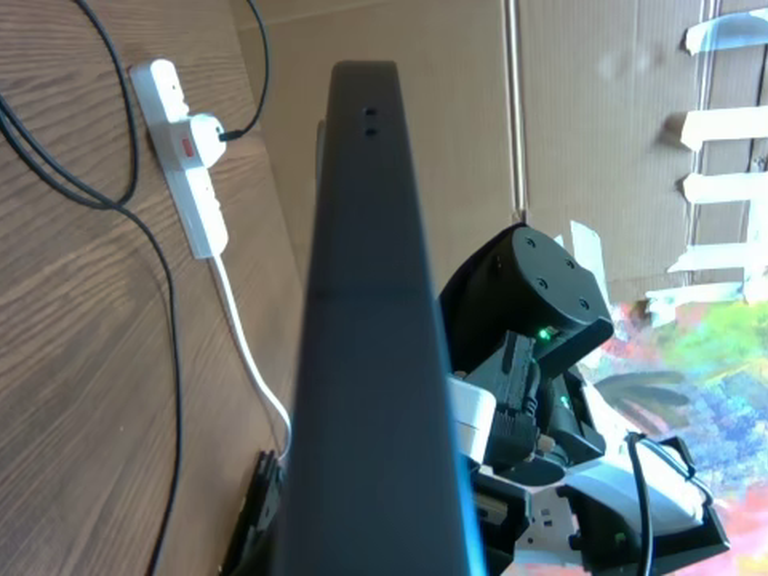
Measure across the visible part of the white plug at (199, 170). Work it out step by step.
Real size ≈ 20.0 cm
Opposite edges: (161, 60), (225, 243)
Apparent size = √((225 − 161)² + (243 − 60)²) = 194 px
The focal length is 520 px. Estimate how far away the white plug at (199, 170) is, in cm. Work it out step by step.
Distance from the camera = focal length × real size / apparent size = 520 × 20.0 / 194 = 53.6 cm
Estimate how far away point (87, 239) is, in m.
0.40
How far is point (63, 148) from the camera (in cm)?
39.0
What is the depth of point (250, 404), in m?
0.68
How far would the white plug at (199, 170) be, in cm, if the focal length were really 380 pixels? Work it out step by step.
Distance from the camera = focal length × real size / apparent size = 380 × 20.0 / 194 = 39.2 cm
